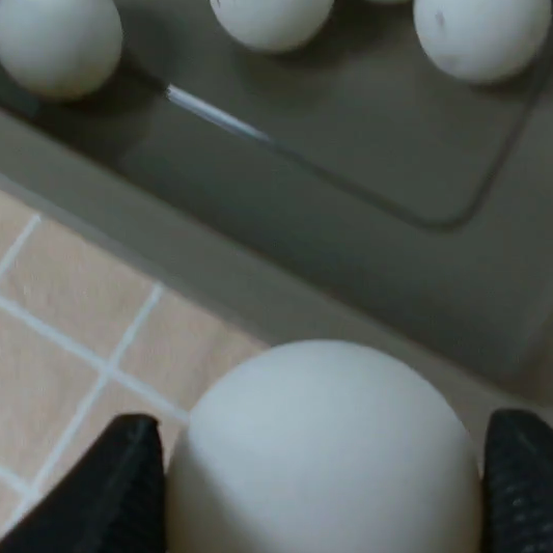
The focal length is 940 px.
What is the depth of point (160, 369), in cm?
28.0
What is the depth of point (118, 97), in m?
0.310
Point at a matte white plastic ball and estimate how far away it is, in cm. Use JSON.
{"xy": [324, 498], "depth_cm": 9.9}
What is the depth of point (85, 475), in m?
0.098
